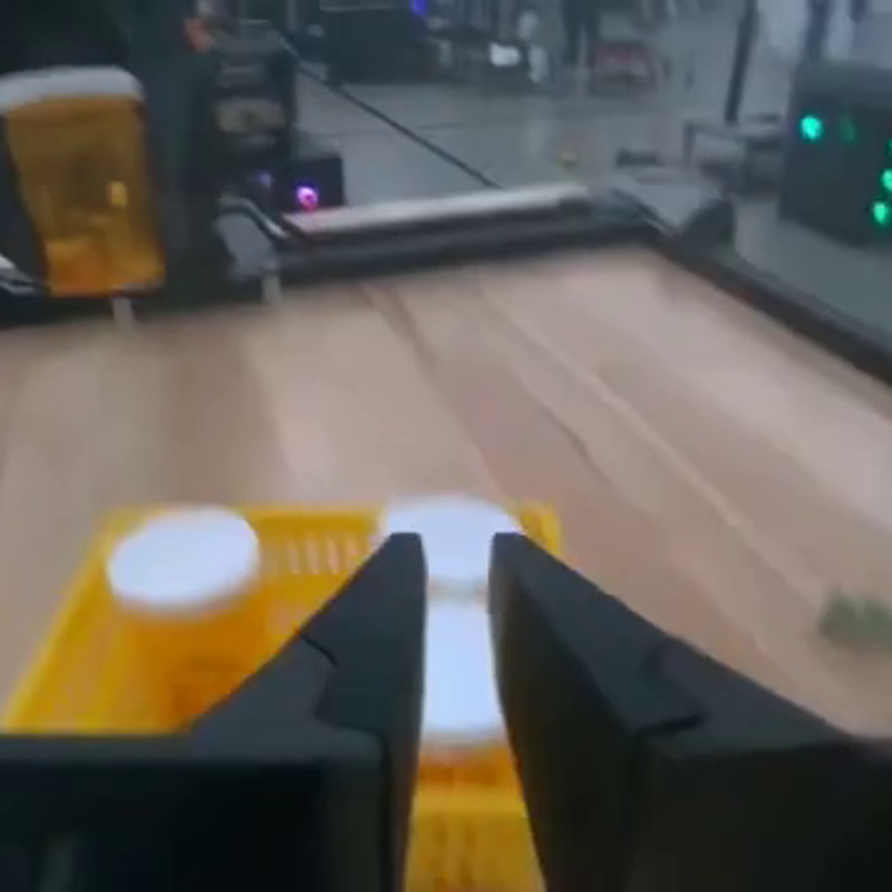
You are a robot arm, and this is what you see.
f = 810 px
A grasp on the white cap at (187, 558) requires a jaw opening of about 0.045 m.
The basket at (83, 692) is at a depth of 0.229 m.
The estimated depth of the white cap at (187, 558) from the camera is 0.241 m.
